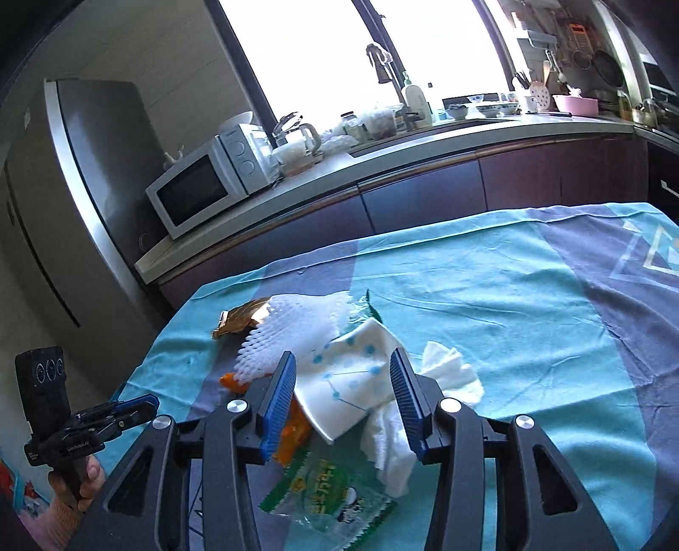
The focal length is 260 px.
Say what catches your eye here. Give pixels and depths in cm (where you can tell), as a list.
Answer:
- grey fridge [64, 203]
- microwave [204, 186]: 75.7 cm
- dotted paper cup [347, 386]: 15.5 cm
- clear green wrapper [326, 496]
- kitchen counter [424, 140]: 58.5 cm

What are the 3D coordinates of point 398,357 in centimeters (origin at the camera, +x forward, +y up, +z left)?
(10.9, -2.8, -2.5)

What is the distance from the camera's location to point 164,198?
0.765 metres

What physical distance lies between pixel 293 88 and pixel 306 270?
1.109 m

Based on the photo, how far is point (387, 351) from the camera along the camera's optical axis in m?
0.163

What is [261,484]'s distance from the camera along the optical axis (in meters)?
0.156

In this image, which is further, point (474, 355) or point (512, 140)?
point (512, 140)

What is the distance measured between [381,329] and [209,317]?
1.129 ft

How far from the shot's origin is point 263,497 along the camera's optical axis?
0.146 meters

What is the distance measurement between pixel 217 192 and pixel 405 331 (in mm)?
817

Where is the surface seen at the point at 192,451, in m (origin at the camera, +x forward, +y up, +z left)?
(0.061, -0.049, 0.047)

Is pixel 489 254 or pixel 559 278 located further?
pixel 489 254

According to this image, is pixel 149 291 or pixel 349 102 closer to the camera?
pixel 149 291

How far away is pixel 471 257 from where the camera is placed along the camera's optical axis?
27.4 centimetres

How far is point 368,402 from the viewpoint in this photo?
0.151 metres

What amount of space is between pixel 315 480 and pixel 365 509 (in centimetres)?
3.6

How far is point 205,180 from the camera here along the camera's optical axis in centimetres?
74.3

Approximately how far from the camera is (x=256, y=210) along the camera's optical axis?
0.629m
